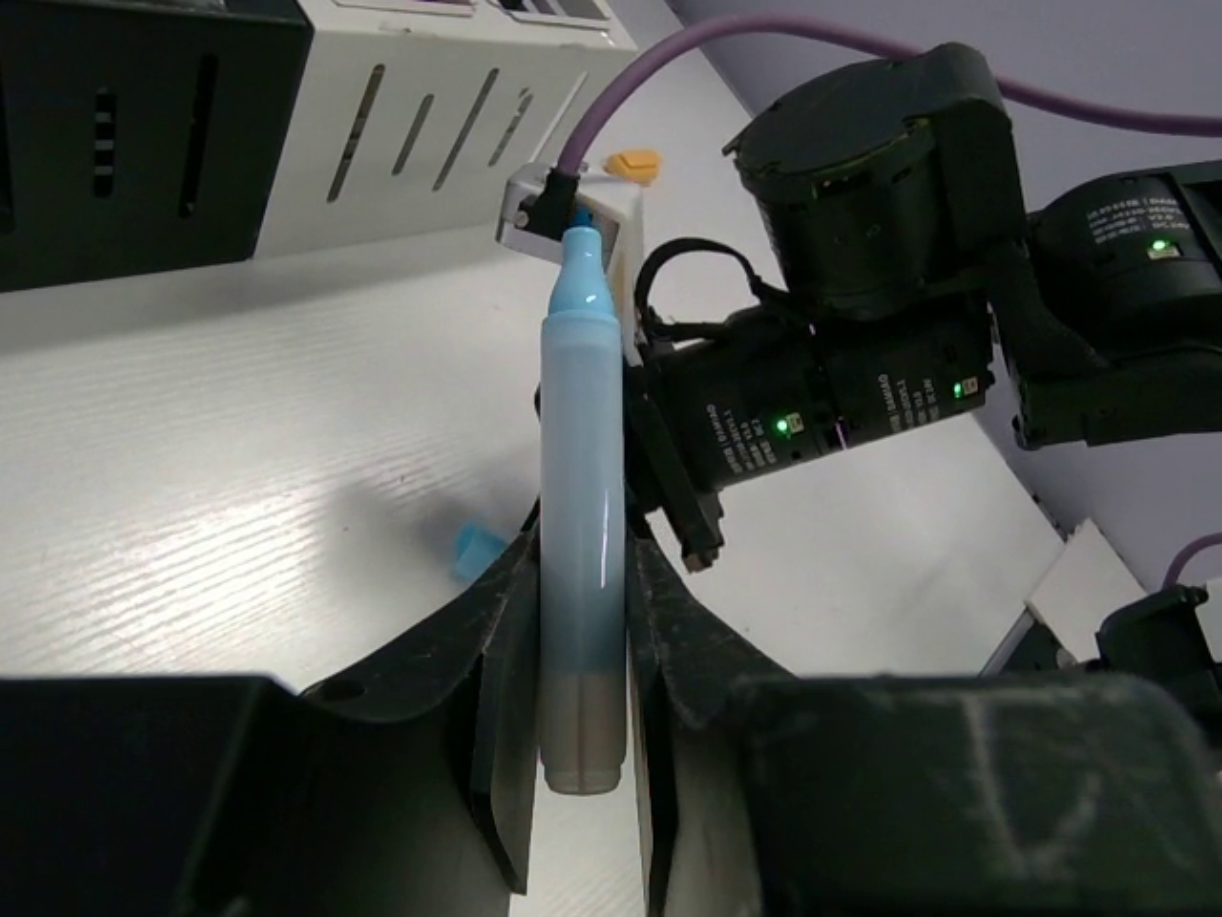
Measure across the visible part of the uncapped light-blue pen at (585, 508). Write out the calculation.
True span ≈ 1.4 cm
Opposite edges: (543, 508), (625, 508)
Span in pixels = 625 - 543 = 82 px
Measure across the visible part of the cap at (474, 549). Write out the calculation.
True span ≈ 2.6 cm
Opposite edges: (455, 576), (489, 530)
Span in pixels = √((489 - 455)² + (576 - 530)²) = 57 px
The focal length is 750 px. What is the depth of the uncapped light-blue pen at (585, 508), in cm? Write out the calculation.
Distance from the camera = focal length × true span / span in pixels = 750 × 1.4 / 82 = 12.8 cm
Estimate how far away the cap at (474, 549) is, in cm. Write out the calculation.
Distance from the camera = focal length × true span / span in pixels = 750 × 2.6 / 57 = 34.2 cm
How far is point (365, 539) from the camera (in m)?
0.315
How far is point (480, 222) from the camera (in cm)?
43.5
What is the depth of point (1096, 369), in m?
0.211
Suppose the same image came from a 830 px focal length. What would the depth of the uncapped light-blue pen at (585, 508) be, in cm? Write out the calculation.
Distance from the camera = focal length × true span / span in pixels = 830 × 1.4 / 82 = 14.2 cm
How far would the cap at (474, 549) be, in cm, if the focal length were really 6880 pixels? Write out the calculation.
Distance from the camera = focal length × true span / span in pixels = 6880 × 2.6 / 57 = 313.8 cm
